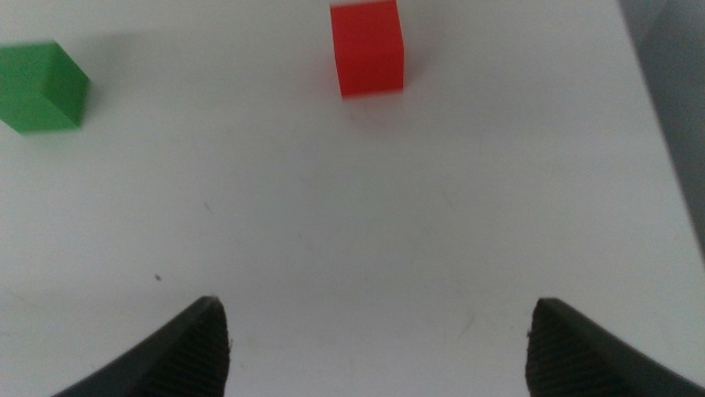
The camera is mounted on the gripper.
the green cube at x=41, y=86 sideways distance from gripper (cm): left 23.4
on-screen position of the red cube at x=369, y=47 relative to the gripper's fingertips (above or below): above
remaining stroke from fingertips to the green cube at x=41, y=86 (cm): 26.8
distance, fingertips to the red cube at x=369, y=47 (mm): 264
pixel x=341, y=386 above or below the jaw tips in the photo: below
